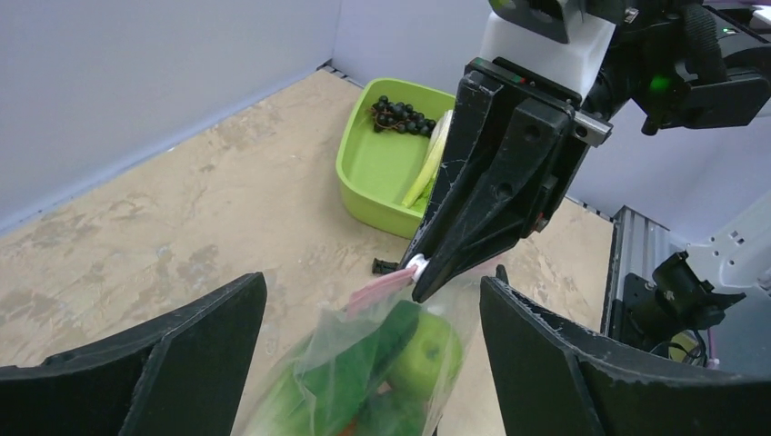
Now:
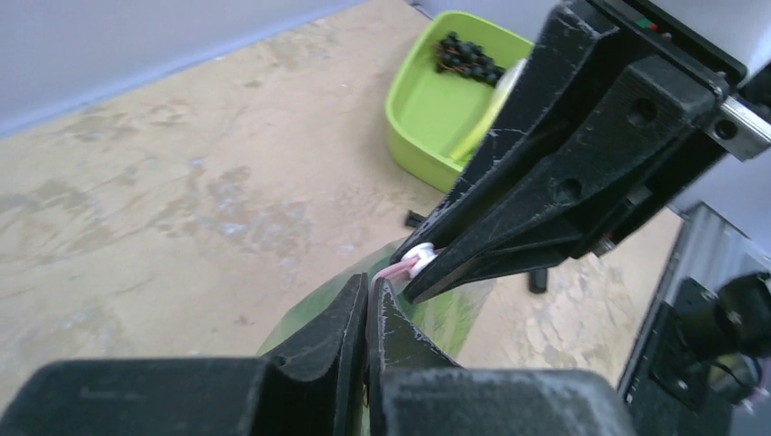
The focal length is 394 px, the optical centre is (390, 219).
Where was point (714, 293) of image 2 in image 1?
[653, 282]
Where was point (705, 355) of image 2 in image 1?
[660, 338]
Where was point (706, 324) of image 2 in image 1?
[653, 310]
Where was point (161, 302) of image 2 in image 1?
hidden
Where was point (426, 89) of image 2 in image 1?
[369, 148]
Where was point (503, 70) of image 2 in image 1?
[433, 122]
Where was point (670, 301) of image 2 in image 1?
[620, 297]
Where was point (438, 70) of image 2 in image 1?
[377, 130]
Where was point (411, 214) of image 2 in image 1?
[376, 262]
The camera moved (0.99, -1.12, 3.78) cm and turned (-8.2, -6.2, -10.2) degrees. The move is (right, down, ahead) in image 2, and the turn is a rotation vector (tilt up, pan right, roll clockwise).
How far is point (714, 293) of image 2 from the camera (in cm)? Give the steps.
Same point in image 1: (653, 282)
Lens distortion: small
With the camera's turn undone = (653, 282) rotated by (8.2, 6.2, 10.2) degrees = (701, 280)
Shift in x = 701 − 714 = -13 px
Pixels from centre = 701 − 390 = 311 px
Depth = (focal length × move right − pixels from centre × move ahead) ÷ shift = (394 × 0.99 − 311 × 3.78) ÷ (-13) = (390.06 − 1175.58) ÷ (-13) = -785.52 ÷ (-13) = 60.4 cm
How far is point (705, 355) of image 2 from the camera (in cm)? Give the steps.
Same point in image 1: (660, 338)
Lens distortion: small
With the camera's turn undone = (660, 338) rotated by (8.2, 6.2, 10.2) degrees = (692, 337)
Shift in y = 337 − 355 = -18 px
Pixels from centre = 337 − 219 = 118 px
Depth = (focal length × move down − pixels from centre × move ahead) ÷ shift = (394 × (-1.12) − 118 × 3.78) ÷ (-18) = (-441.28 − 446.04) ÷ (-18) = -887.32 ÷ (-18) = 49.3 cm
